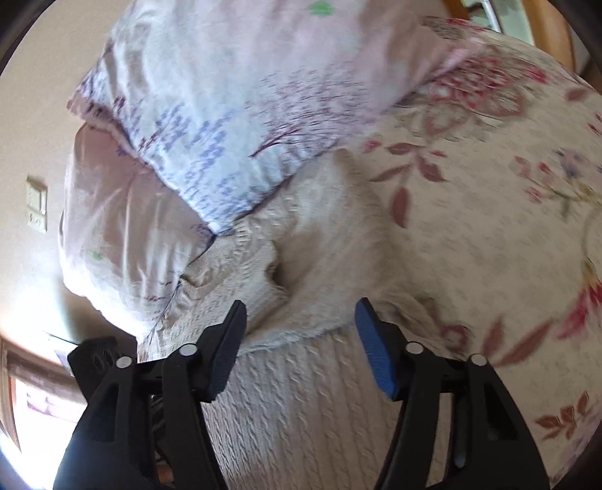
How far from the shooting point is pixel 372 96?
0.183 meters

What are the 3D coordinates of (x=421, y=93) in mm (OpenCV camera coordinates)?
(132, -163, 185)

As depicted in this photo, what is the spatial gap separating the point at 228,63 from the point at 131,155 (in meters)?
0.213

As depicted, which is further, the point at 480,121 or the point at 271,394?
the point at 271,394

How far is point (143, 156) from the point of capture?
0.255 m

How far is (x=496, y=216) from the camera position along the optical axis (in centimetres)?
11.2

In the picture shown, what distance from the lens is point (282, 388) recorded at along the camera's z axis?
0.591 ft

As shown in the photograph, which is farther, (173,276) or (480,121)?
(173,276)

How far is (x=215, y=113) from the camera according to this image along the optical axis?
0.672 ft

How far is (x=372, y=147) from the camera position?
21.3 cm

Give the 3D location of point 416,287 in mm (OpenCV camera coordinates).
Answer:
(80, 30, 142)

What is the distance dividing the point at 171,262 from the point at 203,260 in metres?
0.065

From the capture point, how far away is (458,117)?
15.0 cm

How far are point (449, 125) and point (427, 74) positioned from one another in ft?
0.244

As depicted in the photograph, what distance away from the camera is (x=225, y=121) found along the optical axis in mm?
210

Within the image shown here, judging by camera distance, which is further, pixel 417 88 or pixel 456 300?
pixel 417 88

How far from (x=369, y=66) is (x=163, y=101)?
0.233 metres

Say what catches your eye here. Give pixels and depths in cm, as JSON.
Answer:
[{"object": "bed", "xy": [489, 234], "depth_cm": 11.4}]
